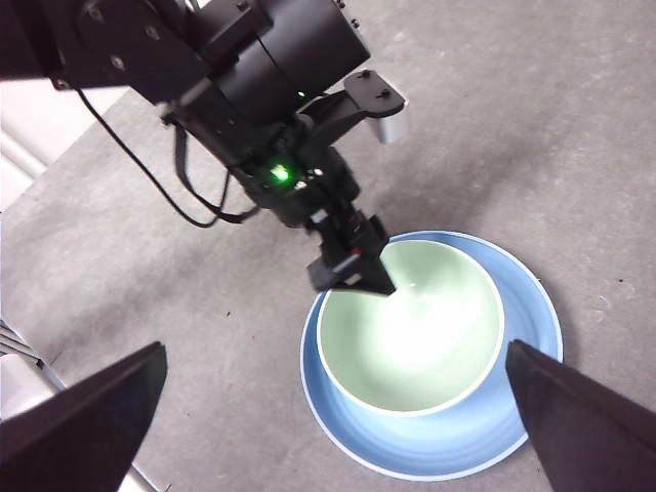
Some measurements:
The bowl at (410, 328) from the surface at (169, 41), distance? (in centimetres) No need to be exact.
28
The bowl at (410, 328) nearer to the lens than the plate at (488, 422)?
No.
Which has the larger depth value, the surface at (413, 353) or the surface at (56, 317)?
surface at (56, 317)
